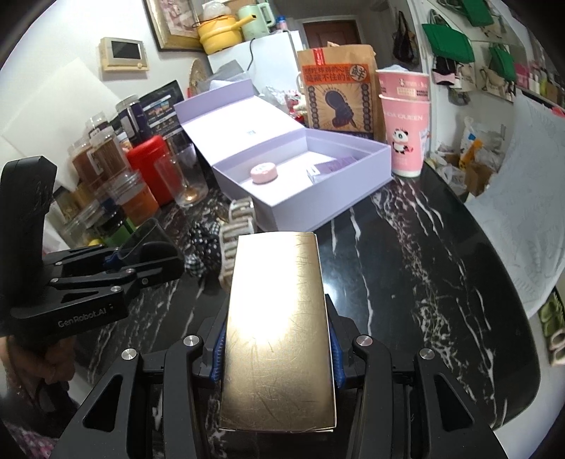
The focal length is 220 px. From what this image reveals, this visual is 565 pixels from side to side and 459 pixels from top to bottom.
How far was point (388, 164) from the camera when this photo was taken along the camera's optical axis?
0.292m

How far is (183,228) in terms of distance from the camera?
352 millimetres

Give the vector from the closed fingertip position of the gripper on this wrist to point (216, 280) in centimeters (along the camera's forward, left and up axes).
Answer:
(11.7, 7.3, -0.9)

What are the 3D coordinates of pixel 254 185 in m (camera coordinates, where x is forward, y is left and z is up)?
(0.392, 0.045, 0.103)

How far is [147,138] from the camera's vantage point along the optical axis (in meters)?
0.377

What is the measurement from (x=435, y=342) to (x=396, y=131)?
0.291 metres

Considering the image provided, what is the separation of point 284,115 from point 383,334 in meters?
0.484

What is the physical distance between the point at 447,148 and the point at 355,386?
2.372 m

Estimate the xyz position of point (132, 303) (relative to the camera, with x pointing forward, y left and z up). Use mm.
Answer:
(246, 205, -87)

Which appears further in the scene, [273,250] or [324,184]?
[324,184]

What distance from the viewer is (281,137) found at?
417 mm

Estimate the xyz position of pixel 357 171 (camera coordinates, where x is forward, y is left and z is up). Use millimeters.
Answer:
(261, -104, 92)

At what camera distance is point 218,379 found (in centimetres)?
7.0

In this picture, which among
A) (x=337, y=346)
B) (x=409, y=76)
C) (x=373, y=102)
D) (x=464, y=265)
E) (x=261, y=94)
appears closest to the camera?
(x=337, y=346)

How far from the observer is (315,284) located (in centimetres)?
10.0

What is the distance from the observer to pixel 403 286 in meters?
0.180

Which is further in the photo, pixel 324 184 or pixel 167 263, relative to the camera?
pixel 324 184

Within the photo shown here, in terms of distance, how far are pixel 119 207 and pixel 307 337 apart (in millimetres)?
408

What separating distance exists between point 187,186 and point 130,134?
201mm

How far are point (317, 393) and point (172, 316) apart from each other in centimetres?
20.4

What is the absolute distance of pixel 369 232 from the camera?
0.242m

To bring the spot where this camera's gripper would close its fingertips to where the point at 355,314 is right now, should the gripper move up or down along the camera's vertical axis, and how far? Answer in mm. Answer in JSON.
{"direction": "down", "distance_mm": 27}

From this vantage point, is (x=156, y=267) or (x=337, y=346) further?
(x=156, y=267)

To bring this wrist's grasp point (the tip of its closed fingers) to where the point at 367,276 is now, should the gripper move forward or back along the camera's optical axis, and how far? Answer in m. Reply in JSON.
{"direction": "forward", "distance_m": 0.071}

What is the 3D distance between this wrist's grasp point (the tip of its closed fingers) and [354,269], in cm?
11.1

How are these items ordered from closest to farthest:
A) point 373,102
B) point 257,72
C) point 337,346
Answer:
point 337,346, point 373,102, point 257,72

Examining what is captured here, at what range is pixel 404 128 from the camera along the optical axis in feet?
0.828
